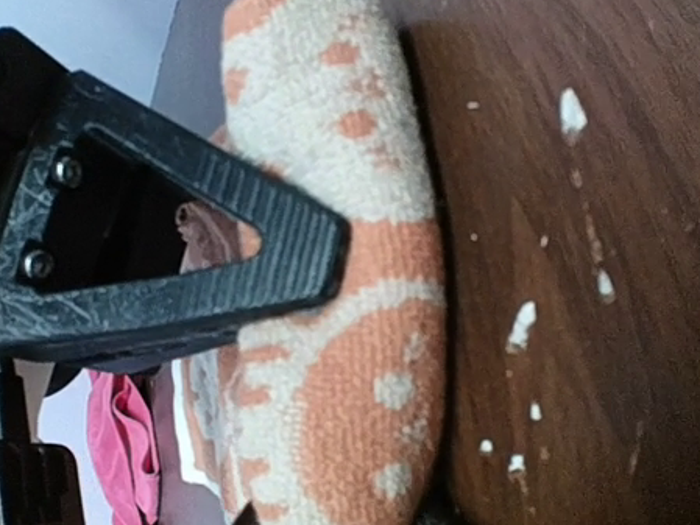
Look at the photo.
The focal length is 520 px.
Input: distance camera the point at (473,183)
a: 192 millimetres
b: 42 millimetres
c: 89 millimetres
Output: c
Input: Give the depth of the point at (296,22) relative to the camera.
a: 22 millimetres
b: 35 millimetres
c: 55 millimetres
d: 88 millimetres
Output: d
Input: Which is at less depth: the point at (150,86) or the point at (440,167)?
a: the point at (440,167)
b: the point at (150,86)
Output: a
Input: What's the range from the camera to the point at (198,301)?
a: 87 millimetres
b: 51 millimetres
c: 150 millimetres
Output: a
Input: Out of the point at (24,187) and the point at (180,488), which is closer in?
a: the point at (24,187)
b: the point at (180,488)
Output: a
